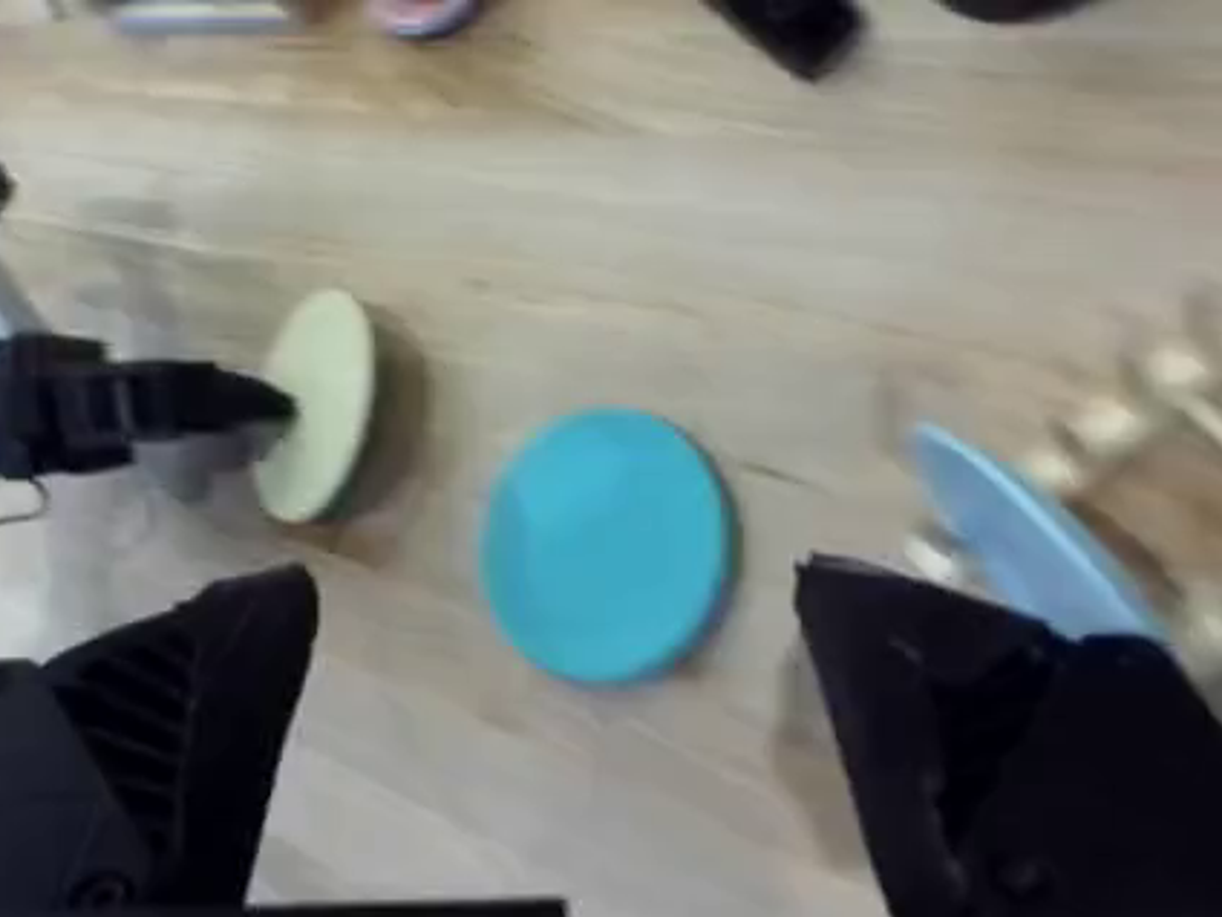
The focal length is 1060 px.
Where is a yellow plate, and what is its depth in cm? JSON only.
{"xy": [321, 405], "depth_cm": 51.6}
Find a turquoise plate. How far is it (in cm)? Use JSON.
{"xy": [609, 543], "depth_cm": 44.4}
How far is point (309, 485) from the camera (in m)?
0.51
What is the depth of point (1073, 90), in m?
0.39
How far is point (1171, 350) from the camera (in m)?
0.36
